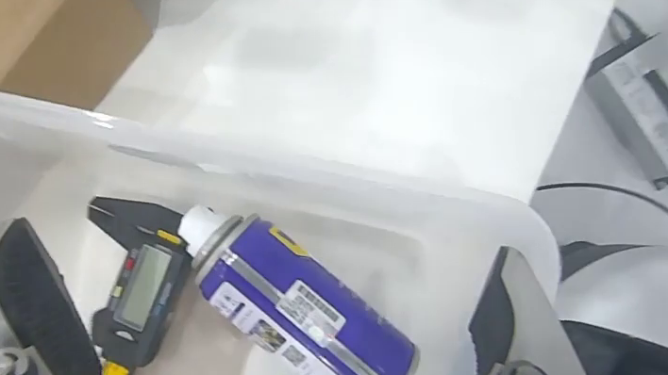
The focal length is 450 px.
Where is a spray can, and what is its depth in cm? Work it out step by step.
Position in the image: (275, 293)
Endpoints: (256, 345), (323, 267)
Apparent size = √((323 − 256)² + (345 − 267)²) = 103 px
Actual size ≈ 4.2 cm
Distance from the camera = focal length × actual size ÷ apparent size = 450 × 4.2 ÷ 103 = 18.3 cm
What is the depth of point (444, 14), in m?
0.219
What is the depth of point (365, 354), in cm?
17.6
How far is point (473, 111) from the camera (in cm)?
21.7
